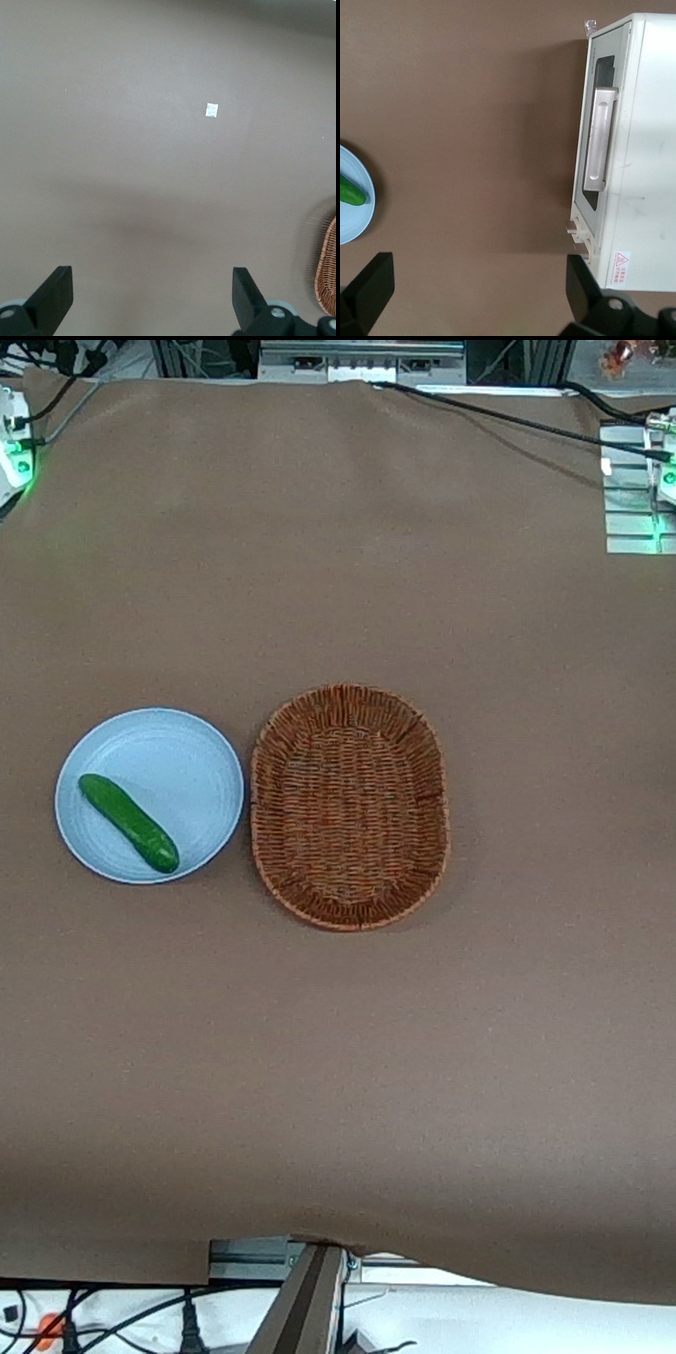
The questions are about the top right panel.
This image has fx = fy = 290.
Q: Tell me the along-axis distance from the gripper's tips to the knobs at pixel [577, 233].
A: About 33.4 cm.
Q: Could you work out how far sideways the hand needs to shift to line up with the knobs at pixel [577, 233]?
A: 13.5 cm to the right.
